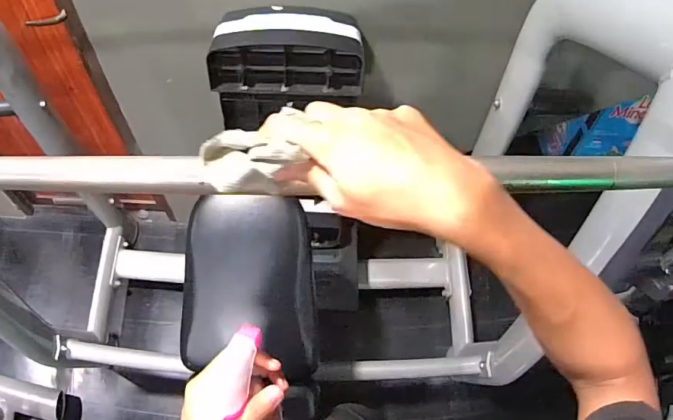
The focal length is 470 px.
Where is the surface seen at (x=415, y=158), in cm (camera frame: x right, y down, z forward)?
(4.7, -3.0, 27.6)

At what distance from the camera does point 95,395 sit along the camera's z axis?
1.340 meters

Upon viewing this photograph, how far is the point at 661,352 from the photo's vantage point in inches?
37.33

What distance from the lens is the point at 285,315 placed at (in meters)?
0.808

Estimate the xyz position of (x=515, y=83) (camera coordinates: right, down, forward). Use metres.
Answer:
(0.374, -0.254, 0.895)

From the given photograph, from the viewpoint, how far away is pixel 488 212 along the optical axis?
0.897 ft

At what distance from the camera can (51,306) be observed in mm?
1425

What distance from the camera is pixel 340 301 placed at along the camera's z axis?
4.053 feet

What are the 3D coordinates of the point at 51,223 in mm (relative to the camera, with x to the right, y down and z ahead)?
(-1127, 80, 1619)

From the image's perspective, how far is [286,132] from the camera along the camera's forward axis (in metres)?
0.304

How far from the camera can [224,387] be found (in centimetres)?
32.9

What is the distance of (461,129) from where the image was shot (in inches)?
45.00

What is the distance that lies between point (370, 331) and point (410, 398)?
30.2 cm
